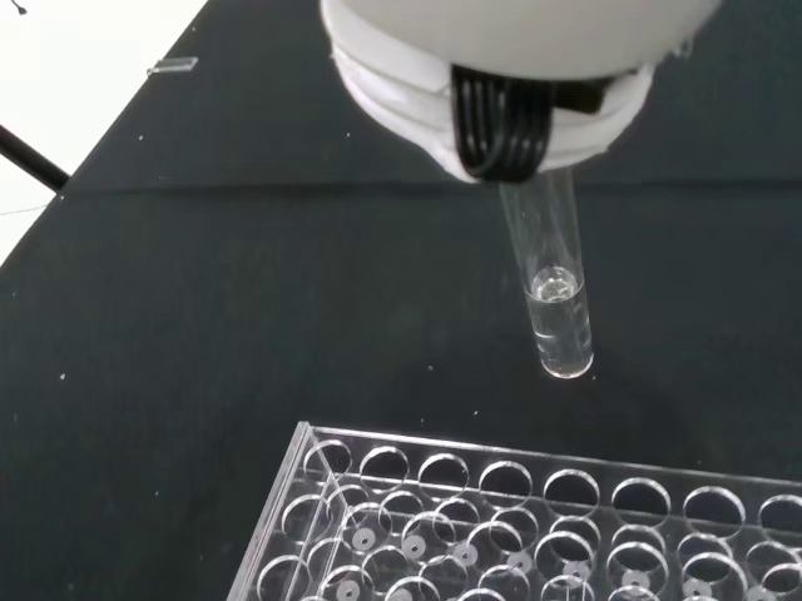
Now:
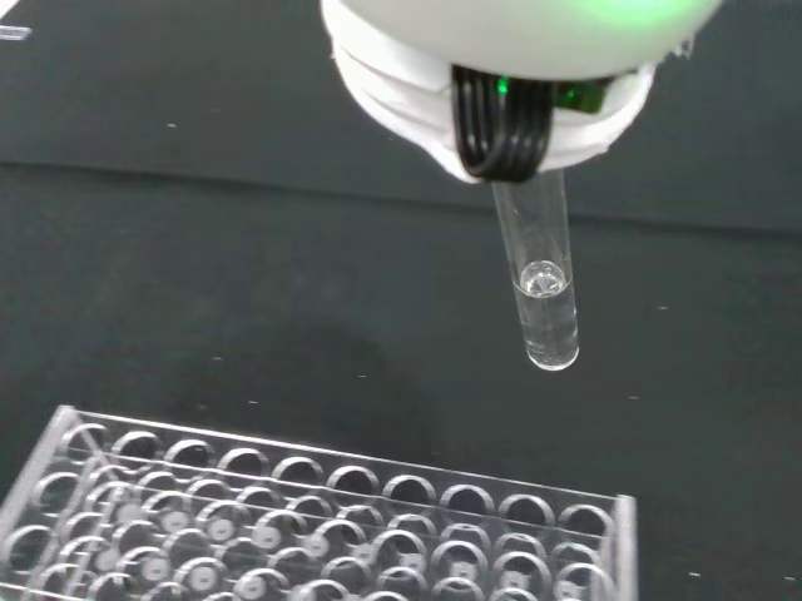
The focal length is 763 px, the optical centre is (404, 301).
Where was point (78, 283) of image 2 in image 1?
[274, 300]
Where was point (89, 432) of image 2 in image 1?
[322, 449]
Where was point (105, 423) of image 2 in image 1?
[340, 441]
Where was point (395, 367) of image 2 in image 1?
[628, 367]
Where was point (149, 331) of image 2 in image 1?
[352, 343]
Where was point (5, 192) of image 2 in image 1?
[191, 215]
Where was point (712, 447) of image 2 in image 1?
out of view
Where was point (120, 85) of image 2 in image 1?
[287, 102]
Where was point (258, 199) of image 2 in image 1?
[443, 199]
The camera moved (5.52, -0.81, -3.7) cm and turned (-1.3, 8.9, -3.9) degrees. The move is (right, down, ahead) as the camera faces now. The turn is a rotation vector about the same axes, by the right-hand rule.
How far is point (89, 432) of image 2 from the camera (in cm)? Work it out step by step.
Same point in image 1: (322, 449)
Lens distortion: small
Corrected for the turn = (322, 449) rotated by (1.3, -8.9, 3.9) degrees = (190, 425)
Shift in x = 190 - 89 = 101 px
Pixels from centre = 190 - 404 = -214 px
Depth = (focal length × move right - pixels from centre × move ahead) / shift = (763 × 5.52 - (-214) × (-3.7)) / 101 = (4211.76 - 791.8) / 101 = 3419.96 / 101 = 33.9 cm
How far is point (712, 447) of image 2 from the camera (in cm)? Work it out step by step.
Same point in image 1: out of view, so can't triangulate
Depth ≈ 40.9 cm
